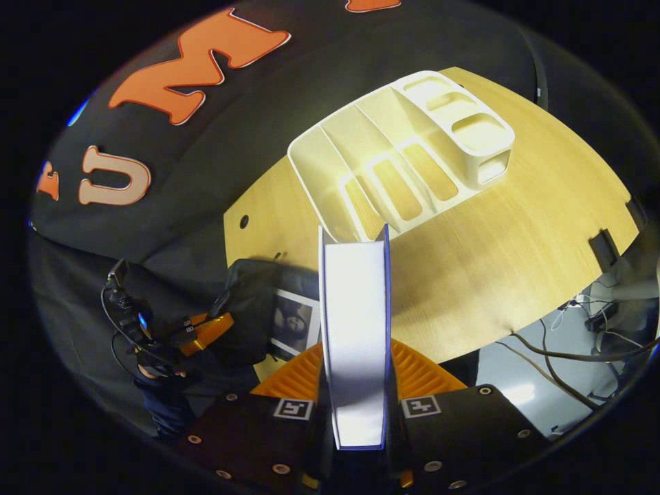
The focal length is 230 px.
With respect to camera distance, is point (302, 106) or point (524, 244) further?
point (302, 106)

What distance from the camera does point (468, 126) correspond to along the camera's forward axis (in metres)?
0.23

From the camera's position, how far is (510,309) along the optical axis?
266 mm

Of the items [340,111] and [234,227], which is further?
[234,227]

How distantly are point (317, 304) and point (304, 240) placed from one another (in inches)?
7.85

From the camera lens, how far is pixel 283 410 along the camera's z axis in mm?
58

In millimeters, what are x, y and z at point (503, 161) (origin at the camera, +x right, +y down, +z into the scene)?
(288, -172, 258)

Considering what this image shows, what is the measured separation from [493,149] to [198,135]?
2.154ft

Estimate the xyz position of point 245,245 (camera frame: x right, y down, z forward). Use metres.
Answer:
(-0.293, -0.011, 0.726)

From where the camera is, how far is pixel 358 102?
0.31 m

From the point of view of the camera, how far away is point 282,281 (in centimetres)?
51.7

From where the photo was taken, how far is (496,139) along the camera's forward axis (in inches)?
8.25

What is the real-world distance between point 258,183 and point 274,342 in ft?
2.03

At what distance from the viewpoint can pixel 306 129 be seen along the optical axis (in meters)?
0.60

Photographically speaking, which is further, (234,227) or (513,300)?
(234,227)

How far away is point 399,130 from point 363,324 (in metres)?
0.46

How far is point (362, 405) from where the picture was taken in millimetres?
94
